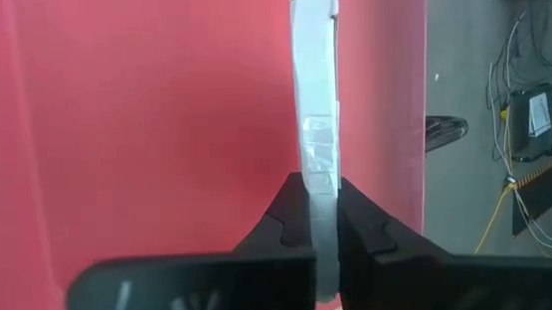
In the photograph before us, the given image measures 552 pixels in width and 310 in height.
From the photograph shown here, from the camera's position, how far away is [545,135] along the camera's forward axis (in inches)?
98.73

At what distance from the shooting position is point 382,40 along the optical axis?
0.19 metres

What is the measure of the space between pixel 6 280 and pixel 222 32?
0.477ft

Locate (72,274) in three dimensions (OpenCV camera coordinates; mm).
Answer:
(-89, 52, 145)

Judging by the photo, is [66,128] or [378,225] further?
[66,128]

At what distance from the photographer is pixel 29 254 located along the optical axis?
5.42 inches

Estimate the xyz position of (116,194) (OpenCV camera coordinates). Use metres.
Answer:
(-0.073, 0.018, 0.151)

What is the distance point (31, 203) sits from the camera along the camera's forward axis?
0.445ft

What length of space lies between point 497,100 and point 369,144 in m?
2.55

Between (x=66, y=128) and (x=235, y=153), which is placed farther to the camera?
(x=235, y=153)

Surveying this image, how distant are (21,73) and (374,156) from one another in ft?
0.60

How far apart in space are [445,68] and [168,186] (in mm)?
2009

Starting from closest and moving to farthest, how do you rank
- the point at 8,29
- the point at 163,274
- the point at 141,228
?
the point at 163,274 < the point at 8,29 < the point at 141,228

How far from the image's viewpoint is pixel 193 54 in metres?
0.16

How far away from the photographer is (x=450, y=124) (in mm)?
265

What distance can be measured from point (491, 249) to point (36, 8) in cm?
295.6

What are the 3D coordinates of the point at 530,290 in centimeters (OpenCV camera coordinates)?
(3.0, 1.6, 3.7)

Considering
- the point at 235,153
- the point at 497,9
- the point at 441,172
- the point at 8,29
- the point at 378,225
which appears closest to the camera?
the point at 378,225

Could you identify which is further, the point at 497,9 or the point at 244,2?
the point at 497,9

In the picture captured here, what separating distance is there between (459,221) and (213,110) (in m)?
2.29

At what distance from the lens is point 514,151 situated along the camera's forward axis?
2414 mm

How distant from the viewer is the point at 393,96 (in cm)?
19.0

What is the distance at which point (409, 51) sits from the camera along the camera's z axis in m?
0.18
